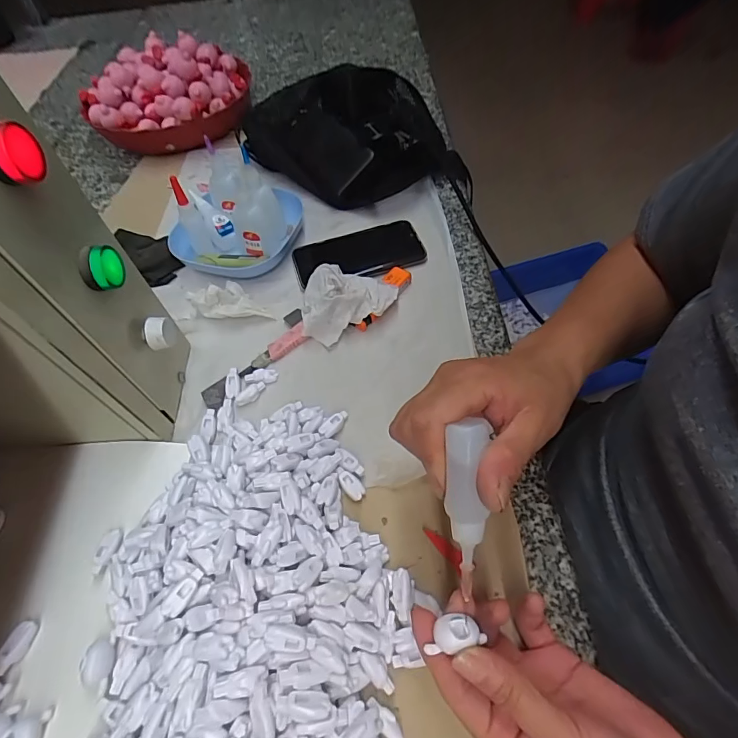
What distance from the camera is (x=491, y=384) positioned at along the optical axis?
22.9 cm

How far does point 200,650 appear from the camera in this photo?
24.5cm

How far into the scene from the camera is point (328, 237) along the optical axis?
19.32 inches

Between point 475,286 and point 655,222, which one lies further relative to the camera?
point 475,286

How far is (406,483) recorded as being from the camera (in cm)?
33.2

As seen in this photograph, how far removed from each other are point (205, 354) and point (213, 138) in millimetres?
384

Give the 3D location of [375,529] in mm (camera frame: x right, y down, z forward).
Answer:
(5, 119, 320)

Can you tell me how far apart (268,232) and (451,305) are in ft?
0.717

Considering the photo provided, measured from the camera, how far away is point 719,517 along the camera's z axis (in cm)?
22.0

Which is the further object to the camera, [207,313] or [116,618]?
[207,313]

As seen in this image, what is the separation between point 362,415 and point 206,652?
0.196 meters

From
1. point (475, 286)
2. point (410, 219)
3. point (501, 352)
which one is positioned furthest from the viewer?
point (410, 219)

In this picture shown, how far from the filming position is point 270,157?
22.23 inches

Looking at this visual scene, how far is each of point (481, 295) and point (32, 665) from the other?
44.8cm

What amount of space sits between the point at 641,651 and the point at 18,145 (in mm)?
485

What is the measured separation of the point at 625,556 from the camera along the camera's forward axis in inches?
11.75

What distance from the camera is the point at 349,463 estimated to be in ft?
1.112

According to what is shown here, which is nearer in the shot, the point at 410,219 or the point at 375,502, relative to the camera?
the point at 375,502

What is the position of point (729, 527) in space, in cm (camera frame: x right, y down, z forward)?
(17.9, 7.9, 21.5)

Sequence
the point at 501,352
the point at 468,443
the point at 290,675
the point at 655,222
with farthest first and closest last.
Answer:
the point at 501,352 > the point at 655,222 > the point at 290,675 > the point at 468,443

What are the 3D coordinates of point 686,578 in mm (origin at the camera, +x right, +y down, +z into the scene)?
(187, 123, 254)

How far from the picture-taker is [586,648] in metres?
0.270

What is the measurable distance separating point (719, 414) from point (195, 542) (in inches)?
12.39
